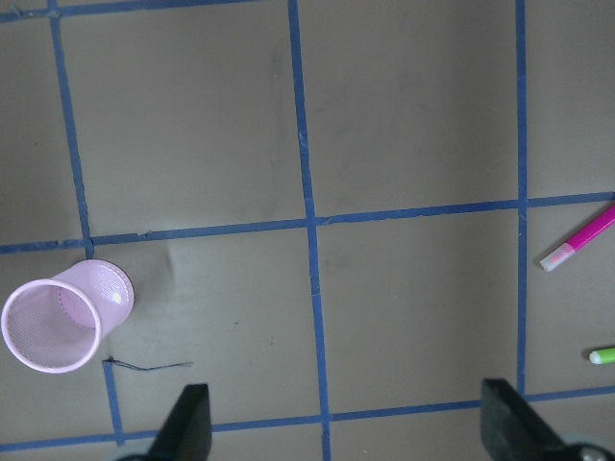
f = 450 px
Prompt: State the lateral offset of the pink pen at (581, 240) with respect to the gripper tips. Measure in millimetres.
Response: Right 291 millimetres.

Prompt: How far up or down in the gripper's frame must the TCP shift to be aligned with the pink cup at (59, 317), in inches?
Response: Down 3 inches.

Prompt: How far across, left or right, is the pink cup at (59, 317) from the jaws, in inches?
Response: Left 11 inches.

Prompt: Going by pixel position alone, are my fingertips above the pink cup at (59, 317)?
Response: No.

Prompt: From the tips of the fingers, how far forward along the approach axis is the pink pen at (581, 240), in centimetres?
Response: 34 centimetres.

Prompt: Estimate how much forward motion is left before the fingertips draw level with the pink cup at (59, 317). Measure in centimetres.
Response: 32 centimetres.

